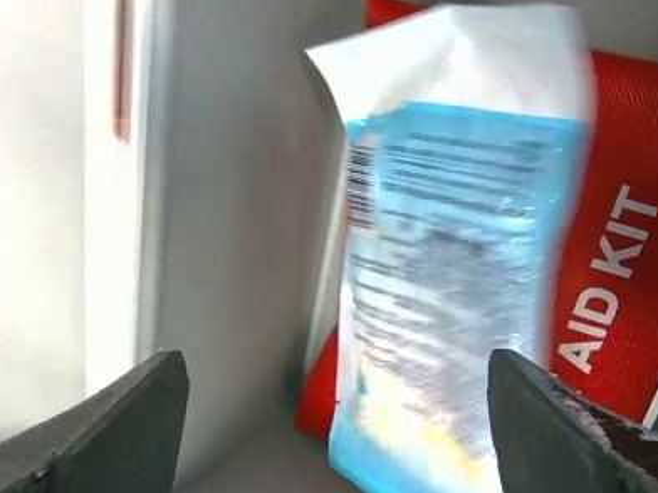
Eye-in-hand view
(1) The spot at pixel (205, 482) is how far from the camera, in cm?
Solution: 25.8 cm.
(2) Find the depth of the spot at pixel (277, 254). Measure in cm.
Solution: 25.9 cm.
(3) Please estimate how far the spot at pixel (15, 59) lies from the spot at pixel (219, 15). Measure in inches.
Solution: 2.5 in.
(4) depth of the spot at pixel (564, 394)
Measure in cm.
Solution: 11.0 cm.
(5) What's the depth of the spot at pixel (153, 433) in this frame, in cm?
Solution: 11.6 cm.
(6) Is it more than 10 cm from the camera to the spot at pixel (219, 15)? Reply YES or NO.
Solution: YES.
